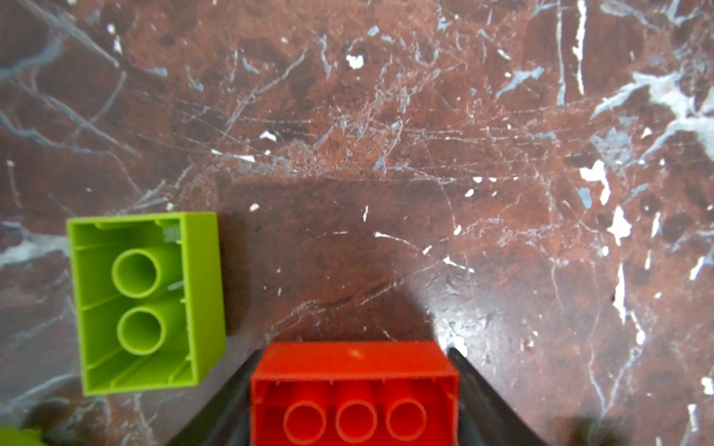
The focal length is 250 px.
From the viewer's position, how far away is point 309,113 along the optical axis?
0.314 feet

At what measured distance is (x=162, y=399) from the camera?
0.097 m

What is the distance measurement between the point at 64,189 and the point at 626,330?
23.0 centimetres

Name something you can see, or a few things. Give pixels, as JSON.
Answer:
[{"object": "red brick", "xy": [355, 390]}, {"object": "green brick", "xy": [143, 301]}]

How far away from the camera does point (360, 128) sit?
97 mm

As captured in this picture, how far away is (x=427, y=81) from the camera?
3.86 inches

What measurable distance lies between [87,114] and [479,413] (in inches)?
6.05

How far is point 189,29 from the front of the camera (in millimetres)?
91

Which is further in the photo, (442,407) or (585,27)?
(585,27)

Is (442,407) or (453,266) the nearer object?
(442,407)

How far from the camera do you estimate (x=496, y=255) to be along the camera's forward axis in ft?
0.338

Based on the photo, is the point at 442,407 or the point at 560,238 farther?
the point at 560,238

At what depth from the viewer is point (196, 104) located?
0.304ft

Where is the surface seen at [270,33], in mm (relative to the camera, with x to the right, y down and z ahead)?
(-32, -66, 93)

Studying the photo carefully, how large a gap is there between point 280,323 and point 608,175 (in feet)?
0.482

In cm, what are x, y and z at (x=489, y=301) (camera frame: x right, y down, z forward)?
(5.5, 3.1, 10.4)

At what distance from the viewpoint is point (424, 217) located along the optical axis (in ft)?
0.329

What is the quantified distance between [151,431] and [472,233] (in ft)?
0.477
